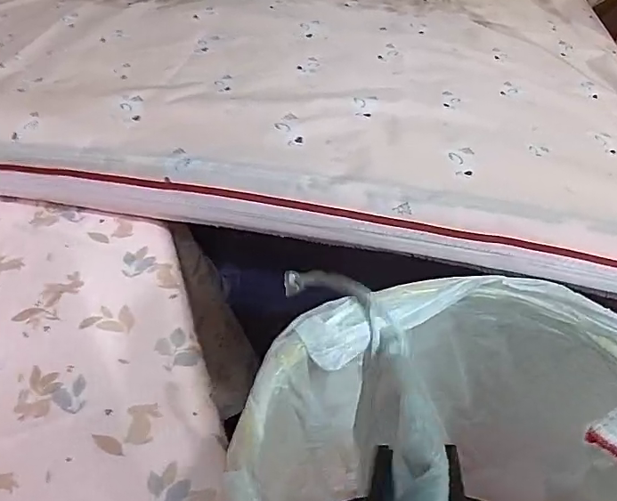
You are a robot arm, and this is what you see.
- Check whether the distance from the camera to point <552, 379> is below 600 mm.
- Yes
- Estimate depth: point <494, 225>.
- ~33.2 cm
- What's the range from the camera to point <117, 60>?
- ~47.4 cm
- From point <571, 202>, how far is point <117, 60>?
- ~41.0 cm
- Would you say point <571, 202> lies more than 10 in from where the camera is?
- Yes
